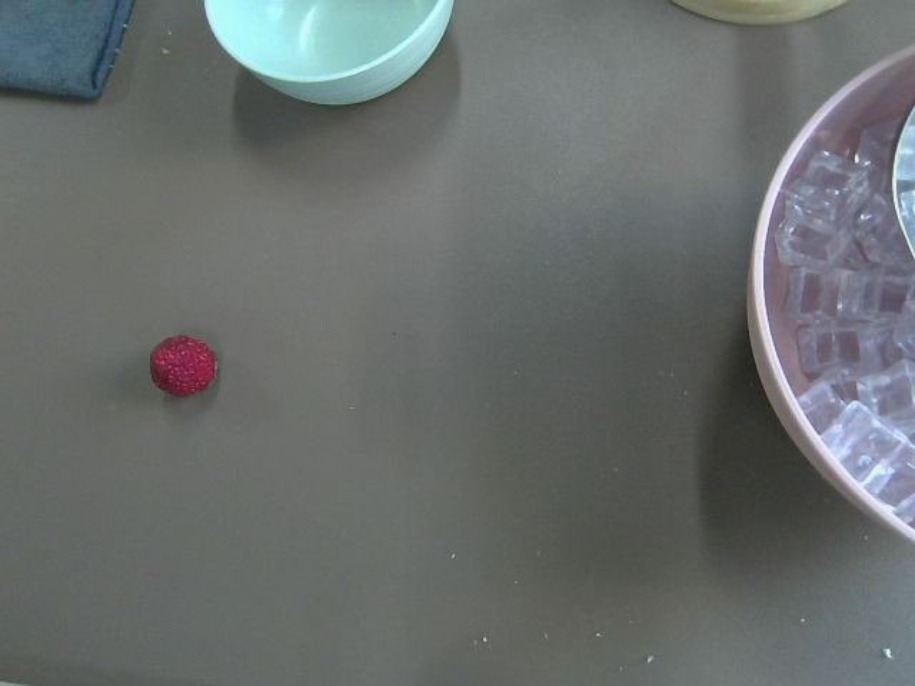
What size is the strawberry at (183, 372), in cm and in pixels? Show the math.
Actual span: about 3.1 cm
Opposite edges: (183, 336), (183, 396)
Span in pixels = 396 - 336 = 60 px
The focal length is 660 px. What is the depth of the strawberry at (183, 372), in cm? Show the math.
Distance = focal length * actual span / span in pixels = 660 * 3.1 / 60 = 34.1 cm
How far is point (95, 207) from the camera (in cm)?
39.2
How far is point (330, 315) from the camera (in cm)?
35.2
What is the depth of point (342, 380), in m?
0.343
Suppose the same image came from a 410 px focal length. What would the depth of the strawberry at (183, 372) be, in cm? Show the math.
Distance = focal length * actual span / span in pixels = 410 * 3.1 / 60 = 21.2 cm
